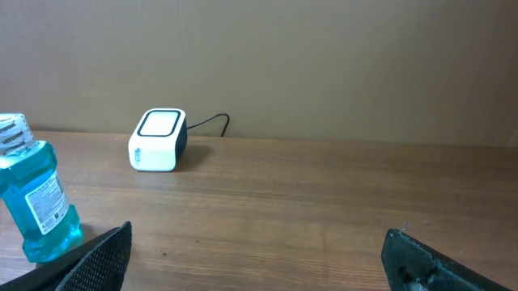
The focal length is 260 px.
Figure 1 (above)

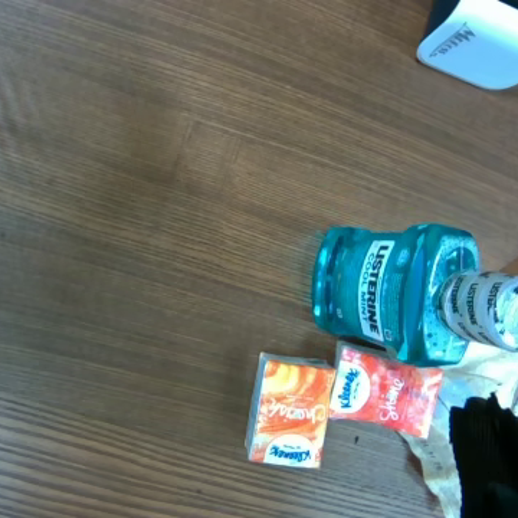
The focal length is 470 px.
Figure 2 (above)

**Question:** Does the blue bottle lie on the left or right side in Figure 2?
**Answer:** right

